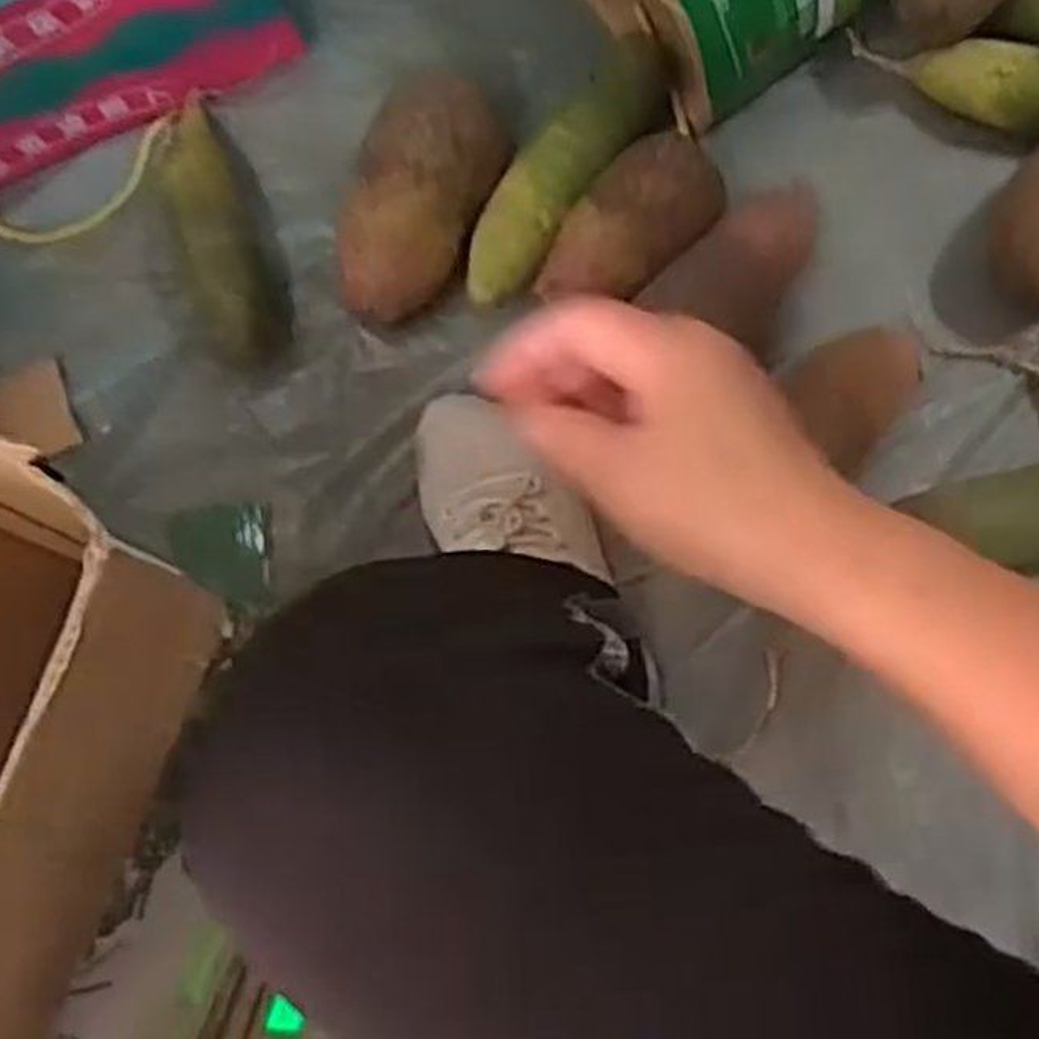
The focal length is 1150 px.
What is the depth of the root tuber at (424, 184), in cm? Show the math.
Endpoints: (471, 76), (356, 318)
Actual size ≈ 17.3 cm
Apparent size = √((471 - 356)² + (318 - 76)²) = 268 px
Distance from the camera = focal length × actual size / apparent size = 1150 × 17.3 / 268 = 74.2 cm
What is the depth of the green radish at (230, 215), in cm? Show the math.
Endpoints: (181, 107), (261, 368)
Actual size ≈ 18.0 cm
Apparent size = √((261 - 181)² + (368 - 107)²) = 273 px
Distance from the camera = focal length × actual size / apparent size = 1150 × 18.0 / 273 = 75.8 cm
